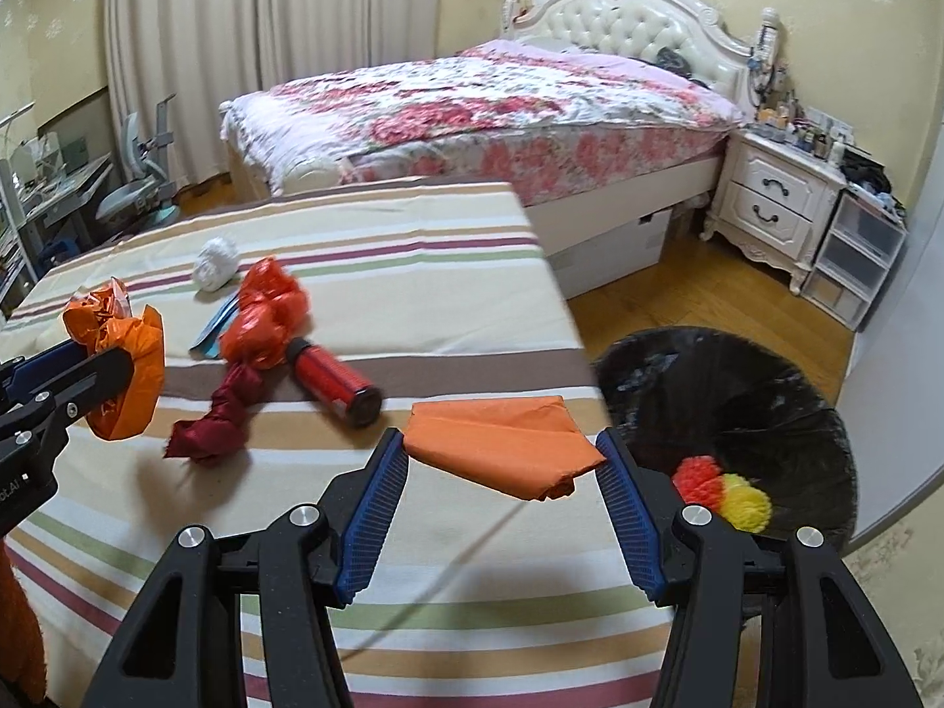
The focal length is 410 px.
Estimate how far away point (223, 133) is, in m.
1.39
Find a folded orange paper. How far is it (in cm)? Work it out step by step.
Pixel: (501, 448)
Opposite edges: (407, 452), (594, 447)
Span in the image = √((594 - 407)² + (452 - 447)²) = 187 px
Physical span ≈ 5.3 cm
Depth = focal length · physical span / span in the image = 410 · 5.3 / 187 = 11.6 cm
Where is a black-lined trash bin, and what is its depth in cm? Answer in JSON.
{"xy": [764, 398], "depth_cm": 34.4}
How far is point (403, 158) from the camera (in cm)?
61.8
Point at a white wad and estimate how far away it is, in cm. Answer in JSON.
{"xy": [216, 263], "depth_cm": 26.3}
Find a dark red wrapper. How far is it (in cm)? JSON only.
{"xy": [218, 418], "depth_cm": 16.9}
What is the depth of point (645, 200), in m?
1.22
